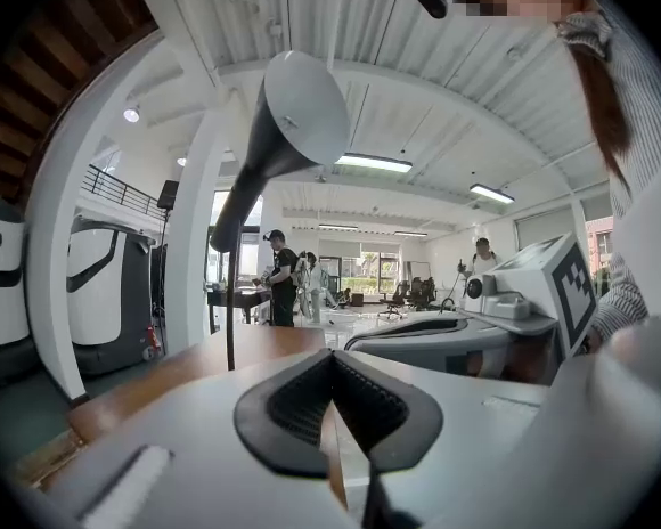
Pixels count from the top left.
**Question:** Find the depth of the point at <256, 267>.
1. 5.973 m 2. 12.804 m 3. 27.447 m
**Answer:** 1

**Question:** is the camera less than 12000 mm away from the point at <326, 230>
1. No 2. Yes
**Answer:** 2

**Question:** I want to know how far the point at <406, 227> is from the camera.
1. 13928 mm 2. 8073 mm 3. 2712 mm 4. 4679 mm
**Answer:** 4

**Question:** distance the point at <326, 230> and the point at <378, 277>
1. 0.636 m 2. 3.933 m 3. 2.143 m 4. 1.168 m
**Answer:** 3

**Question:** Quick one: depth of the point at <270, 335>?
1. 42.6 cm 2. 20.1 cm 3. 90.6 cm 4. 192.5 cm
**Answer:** 3

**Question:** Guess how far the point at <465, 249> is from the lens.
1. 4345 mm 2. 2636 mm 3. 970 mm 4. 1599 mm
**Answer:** 1

